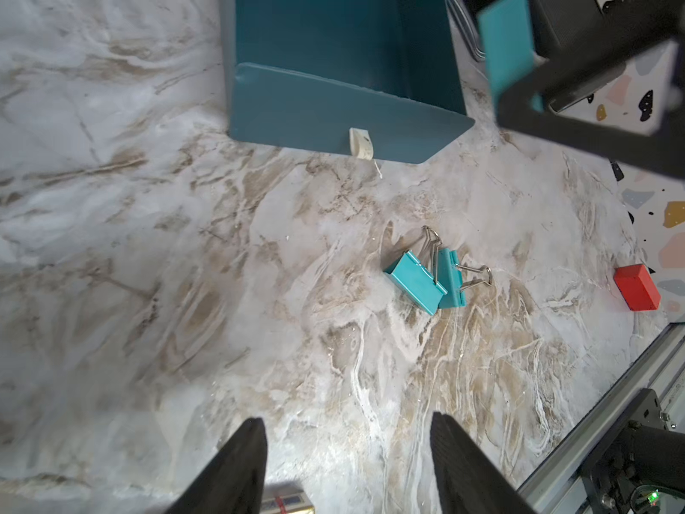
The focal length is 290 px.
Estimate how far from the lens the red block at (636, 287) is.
40.6 cm.
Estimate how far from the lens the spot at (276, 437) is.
18.4 cm.
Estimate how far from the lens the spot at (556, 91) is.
12.4 cm.
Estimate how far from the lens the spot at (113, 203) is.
17.4 cm.
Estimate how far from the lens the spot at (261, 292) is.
19.9 cm.
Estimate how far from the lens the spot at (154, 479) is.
15.5 cm.
